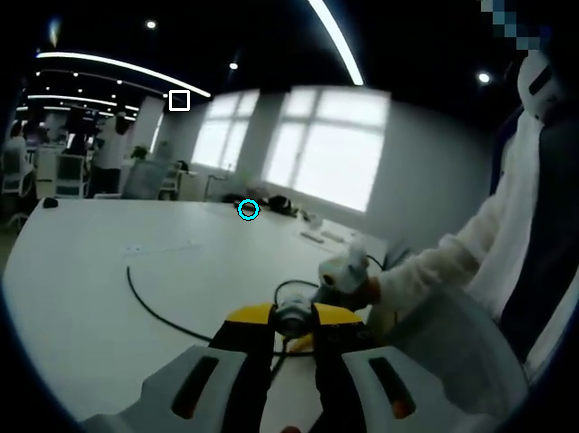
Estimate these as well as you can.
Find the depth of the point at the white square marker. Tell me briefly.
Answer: Around 12.1 ft.
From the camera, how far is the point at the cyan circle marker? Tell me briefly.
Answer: It's 4.7 ft away.
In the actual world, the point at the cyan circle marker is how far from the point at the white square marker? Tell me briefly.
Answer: It's about 14.8 ft.
